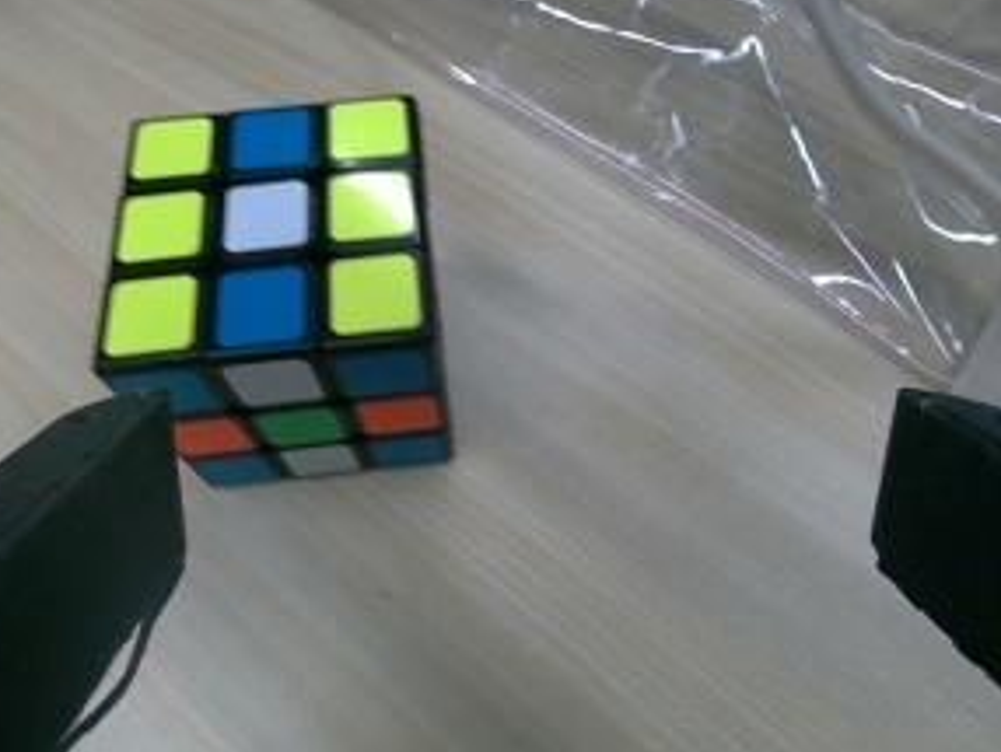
[INFO] the cube at <271, 274> physical width: 55mm.
[INFO] which nearer the cube at <271, 274> or the bag at <803, 138>: The cube.
[INFO] direct distance the bag at <803, 138>–the cube at <271, 274>: 159mm.
